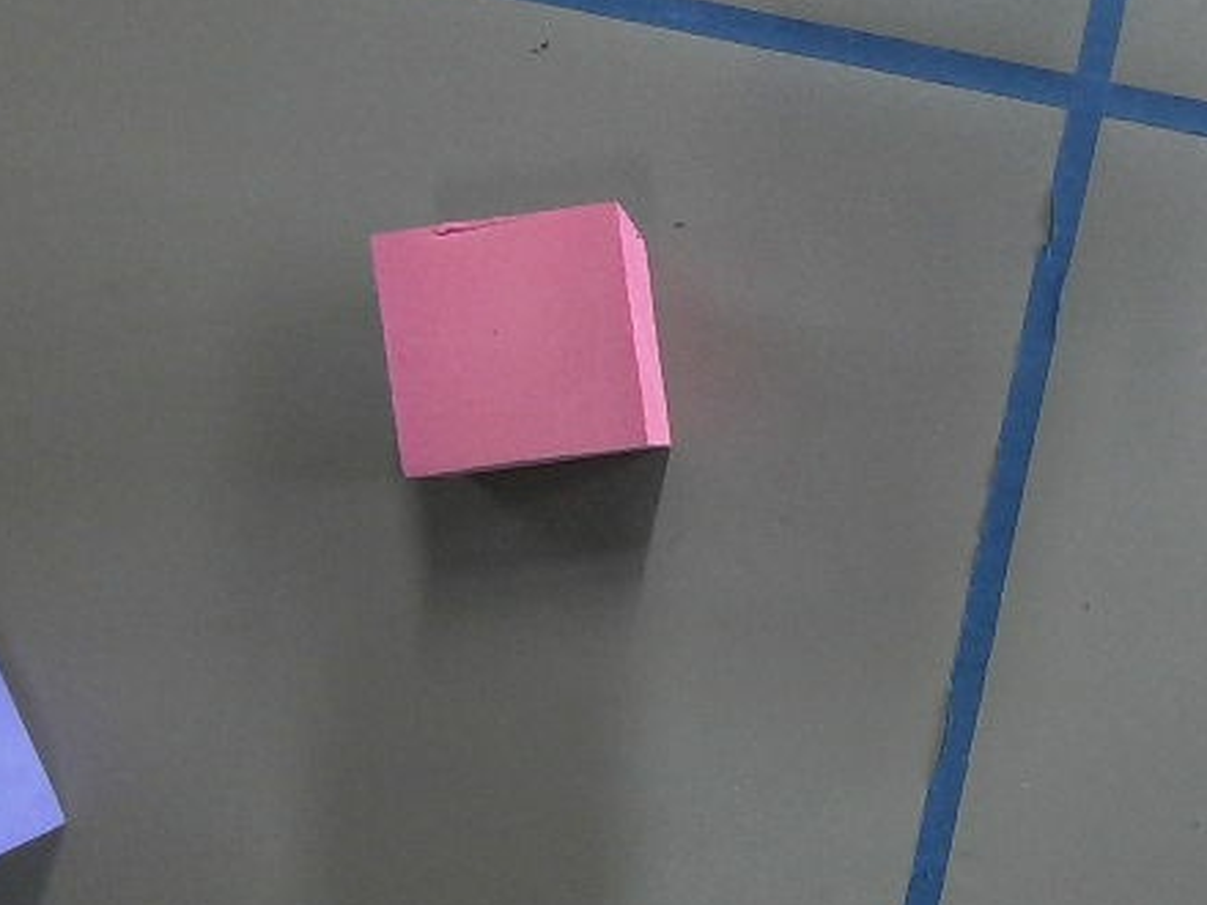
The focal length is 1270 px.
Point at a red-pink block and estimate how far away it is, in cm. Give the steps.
Location: (519, 324)
Edges: (505, 218), (537, 463)
Apparent size = sqrt((537 - 505)**2 + (463 - 218)**2) = 247 px
True size ~ 6.0 cm
Distance = focal length * true size / apparent size = 1270 * 6.0 / 247 = 30.9 cm
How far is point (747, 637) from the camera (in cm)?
37.2
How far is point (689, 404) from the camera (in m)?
0.371
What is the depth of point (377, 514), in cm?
37.1
